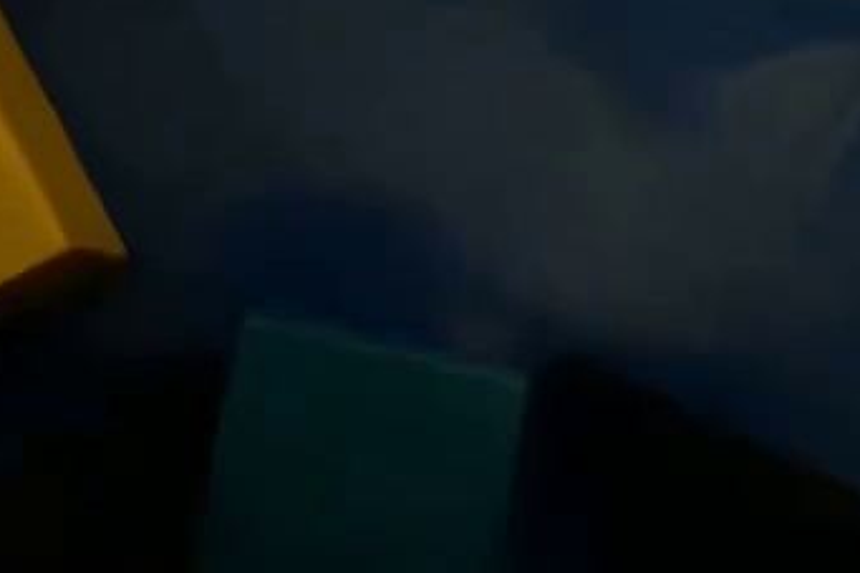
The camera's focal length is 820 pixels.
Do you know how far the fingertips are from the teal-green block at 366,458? The gap is 1.7 cm.
